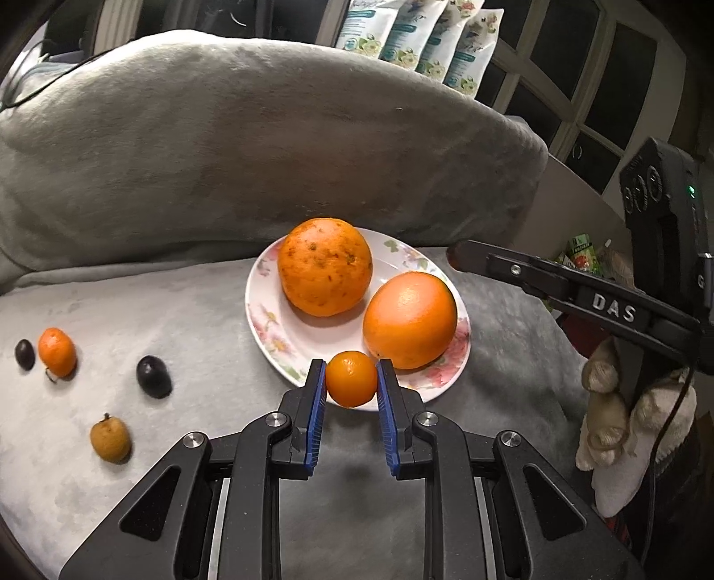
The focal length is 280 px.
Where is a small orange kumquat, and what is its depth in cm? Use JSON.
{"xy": [350, 379], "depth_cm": 10.5}
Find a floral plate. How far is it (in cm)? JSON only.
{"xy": [263, 312], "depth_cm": 17.9}
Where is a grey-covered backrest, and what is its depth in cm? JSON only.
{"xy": [267, 156], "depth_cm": 18.2}
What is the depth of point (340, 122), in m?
0.186
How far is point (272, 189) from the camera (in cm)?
20.7
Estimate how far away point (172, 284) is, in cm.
19.9
